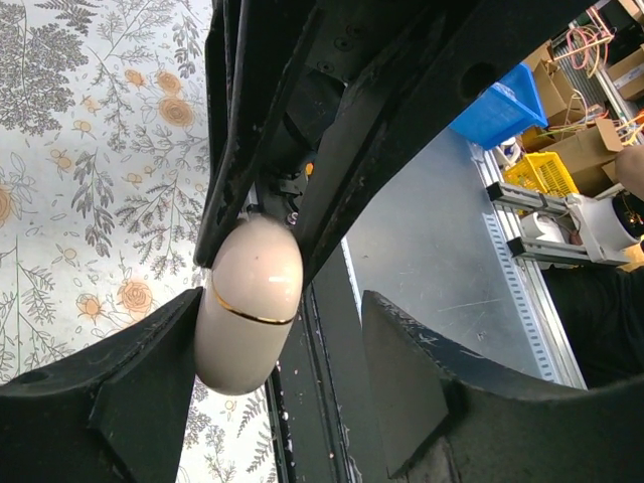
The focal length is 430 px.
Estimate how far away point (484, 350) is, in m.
0.60
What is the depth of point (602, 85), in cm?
329.6
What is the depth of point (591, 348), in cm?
87.8
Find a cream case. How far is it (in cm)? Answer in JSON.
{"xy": [248, 292], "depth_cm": 10.0}
